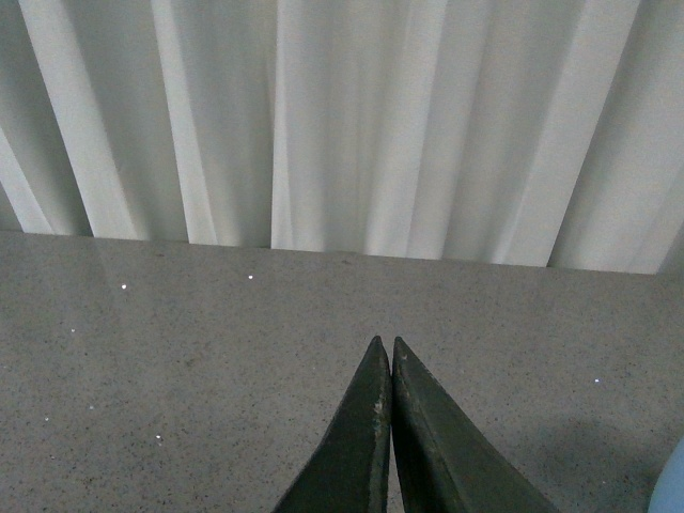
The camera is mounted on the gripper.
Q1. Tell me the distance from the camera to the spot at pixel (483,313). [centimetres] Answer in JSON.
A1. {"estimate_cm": 56.0}

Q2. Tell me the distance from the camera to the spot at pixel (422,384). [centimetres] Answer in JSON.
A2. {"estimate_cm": 8.1}

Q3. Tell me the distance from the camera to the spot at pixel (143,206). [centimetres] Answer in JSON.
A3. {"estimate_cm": 67.0}

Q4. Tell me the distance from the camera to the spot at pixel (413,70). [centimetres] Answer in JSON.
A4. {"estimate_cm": 51.0}

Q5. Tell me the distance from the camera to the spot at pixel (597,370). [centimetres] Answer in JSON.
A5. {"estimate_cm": 47.8}

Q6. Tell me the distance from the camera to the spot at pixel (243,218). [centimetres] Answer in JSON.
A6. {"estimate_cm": 67.1}

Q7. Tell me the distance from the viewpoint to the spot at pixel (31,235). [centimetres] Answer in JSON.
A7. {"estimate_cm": 70.3}

